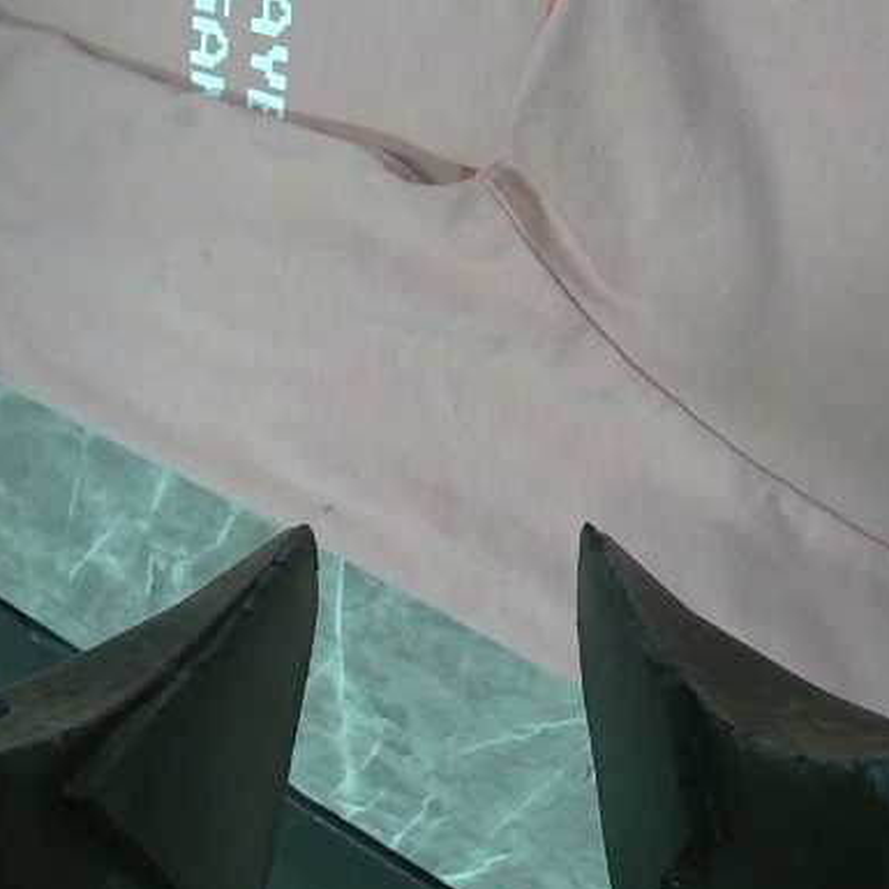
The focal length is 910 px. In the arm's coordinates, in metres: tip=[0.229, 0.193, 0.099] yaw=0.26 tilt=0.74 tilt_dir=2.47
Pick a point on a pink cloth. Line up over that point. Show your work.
Pink cloth: at (804, 296)
Spot straight below the gripper: (631, 417)
Gap right in the picture ≈ 0.038 m
Gap up in the picture ≈ 0.032 m
Picture right, in the arm's axes = (cos(yaw), sin(yaw)) = (cos(0.26), sin(0.26)) = (0.966, 0.257)
Picture up, in the arm's axes = (-sin(yaw), cos(yaw)) = (-0.257, 0.966)
Move = gap right * picture right + gap up * picture up = 0.038 * (0.966, 0.257) + 0.032 * (-0.257, 0.966) = (0.028, 0.041) m
Target = tip + move = (0.229, 0.193) + (0.028, 0.041) = (0.257, 0.234) m
Distance to move = sqrt(0.028^2 + 0.041^2) = 0.050 m
Lined up to begin with (within 0.02 m)? 0.050 >= 0.02, so no
